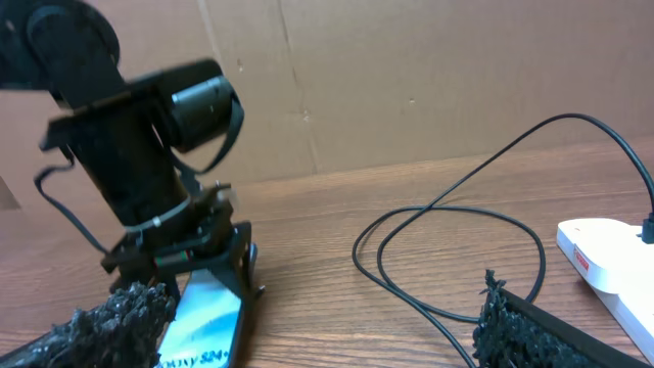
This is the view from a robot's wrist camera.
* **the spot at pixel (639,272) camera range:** 9.7in
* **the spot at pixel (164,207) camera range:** 10.2in
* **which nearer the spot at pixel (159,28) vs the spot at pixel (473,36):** The spot at pixel (473,36)
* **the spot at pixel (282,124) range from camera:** 25.0in
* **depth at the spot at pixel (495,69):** 20.8in
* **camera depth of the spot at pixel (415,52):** 21.2in
